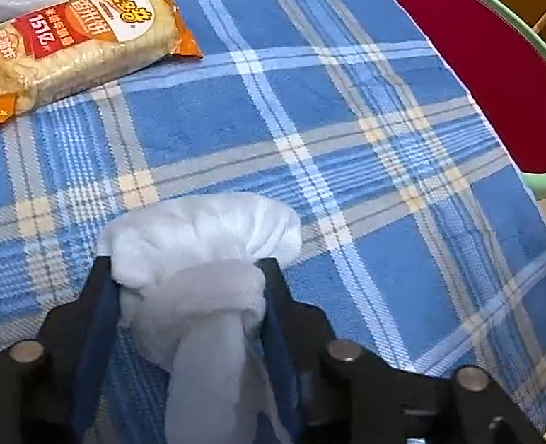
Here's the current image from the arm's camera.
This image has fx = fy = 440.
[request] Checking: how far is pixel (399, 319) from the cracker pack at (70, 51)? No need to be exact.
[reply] 6 inches
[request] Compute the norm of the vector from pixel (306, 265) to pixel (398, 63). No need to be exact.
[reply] 6 inches
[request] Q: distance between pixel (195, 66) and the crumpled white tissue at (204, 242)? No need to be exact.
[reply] 4 inches
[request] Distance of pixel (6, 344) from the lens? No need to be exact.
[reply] 4 inches
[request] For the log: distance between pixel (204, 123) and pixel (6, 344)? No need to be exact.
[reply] 4 inches
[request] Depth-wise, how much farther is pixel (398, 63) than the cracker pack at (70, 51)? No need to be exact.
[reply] 4 inches
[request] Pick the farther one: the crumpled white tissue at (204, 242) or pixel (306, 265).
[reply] pixel (306, 265)
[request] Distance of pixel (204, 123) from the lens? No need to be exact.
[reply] 7 inches
